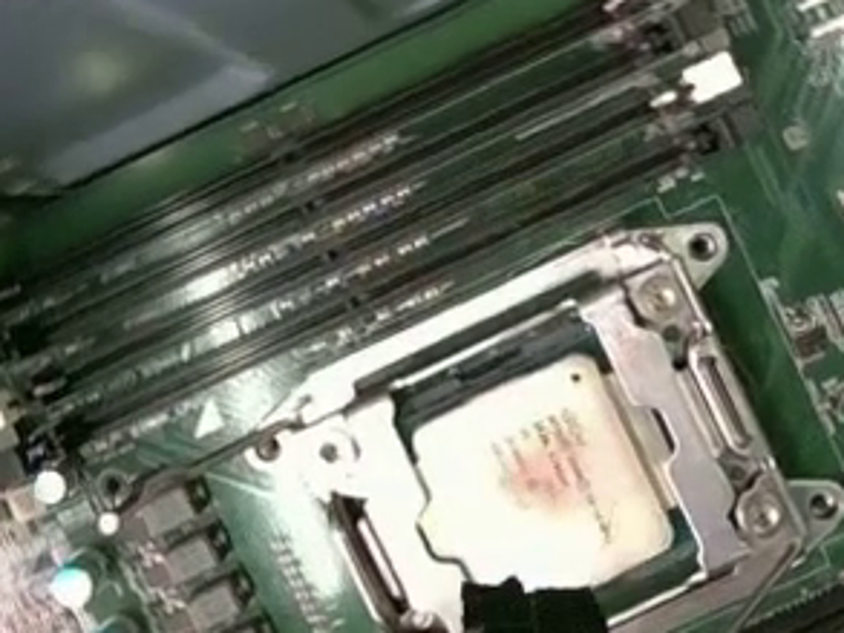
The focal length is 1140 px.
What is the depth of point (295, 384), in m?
0.22
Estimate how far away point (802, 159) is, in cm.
22.1
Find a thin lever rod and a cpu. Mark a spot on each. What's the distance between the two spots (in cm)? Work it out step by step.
Thin lever rod: pixel (747, 605), depth: about 22.1 cm
Cpu: pixel (534, 476), depth: about 21.5 cm
Gap in the image plane: about 5.0 cm
Depth gap = 22.1 - 21.5 = 0.6 cm
Straight-line distance = sqrt(gap in the image plane^2 + depth gap^2) = sqrt(5.0^2 + 0.6^2) = 5.0 cm
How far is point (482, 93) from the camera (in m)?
0.22
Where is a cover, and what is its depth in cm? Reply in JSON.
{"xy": [707, 415], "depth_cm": 21.6}
